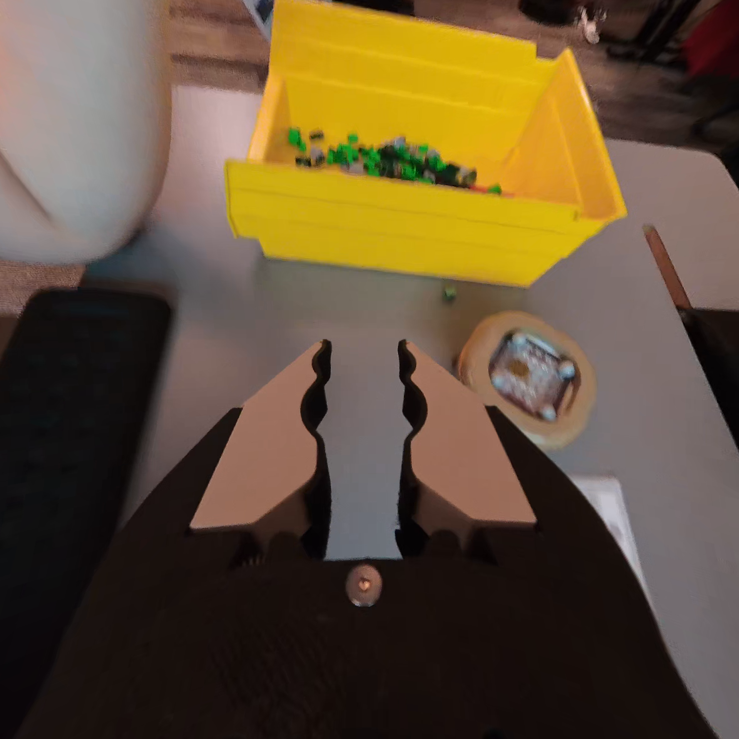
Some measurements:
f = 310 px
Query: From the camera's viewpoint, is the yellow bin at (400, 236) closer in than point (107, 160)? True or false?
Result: False.
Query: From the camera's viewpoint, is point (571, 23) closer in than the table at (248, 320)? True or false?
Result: False.
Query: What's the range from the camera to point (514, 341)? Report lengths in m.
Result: Its depth is about 0.233m.
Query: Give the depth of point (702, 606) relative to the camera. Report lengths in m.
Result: Roughly 0.225m.
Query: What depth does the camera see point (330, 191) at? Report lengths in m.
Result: Roughly 0.213m from the viewpoint.
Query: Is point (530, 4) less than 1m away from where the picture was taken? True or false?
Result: False.
